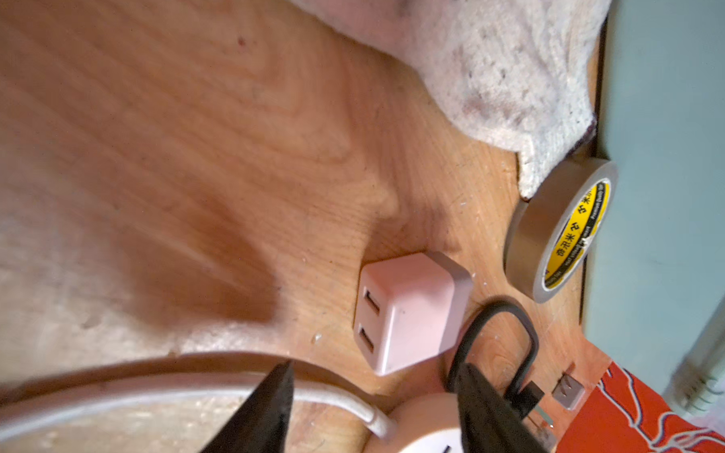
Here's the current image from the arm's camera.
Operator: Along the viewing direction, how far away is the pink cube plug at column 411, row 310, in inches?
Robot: 4.2 in from the camera.
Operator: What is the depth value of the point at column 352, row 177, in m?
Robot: Looks like 0.100 m.
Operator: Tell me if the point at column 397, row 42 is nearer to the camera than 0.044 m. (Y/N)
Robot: N
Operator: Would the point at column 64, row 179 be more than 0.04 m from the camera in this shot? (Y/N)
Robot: Y
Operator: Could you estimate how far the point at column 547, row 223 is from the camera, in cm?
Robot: It's about 15.4 cm away.
